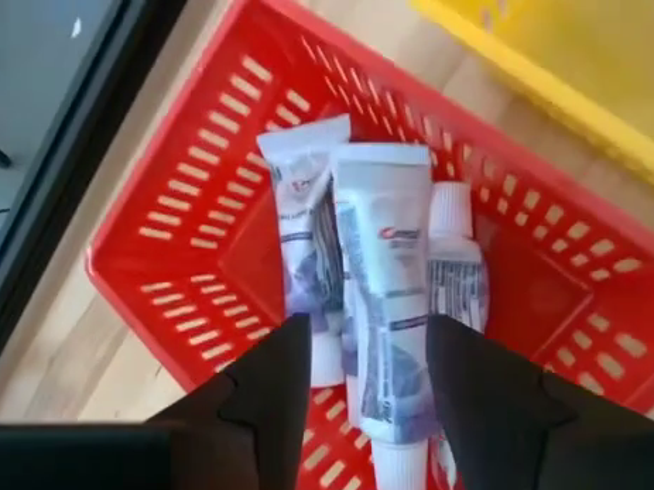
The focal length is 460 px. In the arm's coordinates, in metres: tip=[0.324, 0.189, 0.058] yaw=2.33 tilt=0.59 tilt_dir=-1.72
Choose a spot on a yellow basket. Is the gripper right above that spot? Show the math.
Yellow basket: pixel (595, 82)
Going straight down, the gripper lands at: (392, 334)
Gap right in the picture ≈ 0.059 m
Gap up in the picture ≈ 0.080 m
Picture right, in the arm's axes = (cos(yaw), sin(yaw)) = (cos(2.33), sin(2.33)) = (-0.688, 0.725)
Picture up, in the arm's axes = (-sin(yaw), cos(yaw)) = (-0.725, -0.688)
Move = gap right × picture right + gap up × picture up = 0.059 × (-0.688, 0.725) + 0.080 × (-0.725, -0.688) = (-0.099, -0.012) m
New position = tip + move = (0.324, 0.189) + (-0.099, -0.012) = (0.225, 0.177) m
Length of the move = √((-0.099)² + (-0.012)²) = 0.100 m
Lined up (within 0.02 m)? 0.100 ≥ 0.02, so no
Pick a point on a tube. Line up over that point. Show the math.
Tube: pixel (295, 147)
Going straight down, the gripper lands at: (392, 334)
Gap right in the picture ≈ -0.042 m
Gap up in the picture ≈ 0.068 m
Picture right, in the arm's axes = (cos(yaw), sin(yaw)) = (cos(2.33), sin(2.33)) = (-0.688, 0.725)
Picture up, in the arm's axes = (-sin(yaw), cos(yaw)) = (-0.725, -0.688)
Move = gap right × picture right + gap up × picture up = -0.042 × (-0.688, 0.725) + 0.068 × (-0.725, -0.688) = (-0.020, -0.077) m
New position = tip + move = (0.324, 0.189) + (-0.020, -0.077) = (0.304, 0.112) m
Length of the move = √((-0.020)² + (-0.077)²) = 0.080 m
Already lined up (within 0.02 m)? 0.080 ≥ 0.02, so no
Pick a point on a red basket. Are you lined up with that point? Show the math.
Red basket: pixel (616, 312)
Going straight down, the gripper lands at: (392, 334)
Gap right in the picture ≈ 0.059 m
Gap up in the picture ≈ 0.006 m
Picture right, in the arm's axes = (cos(yaw), sin(yaw)) = (cos(2.33), sin(2.33)) = (-0.688, 0.725)
Picture up, in the arm's axes = (-sin(yaw), cos(yaw)) = (-0.725, -0.688)
Move = gap right × picture right + gap up × picture up = 0.059 × (-0.688, 0.725) + 0.006 × (-0.725, -0.688) = (-0.045, 0.039) m
New position = tip + move = (0.324, 0.189) + (-0.045, 0.039) = (0.279, 0.228) m
Length of the move = √((-0.045)² + 0.039²) = 0.060 m
Lined up (within 0.02 m)? 0.060 ≥ 0.02, so no
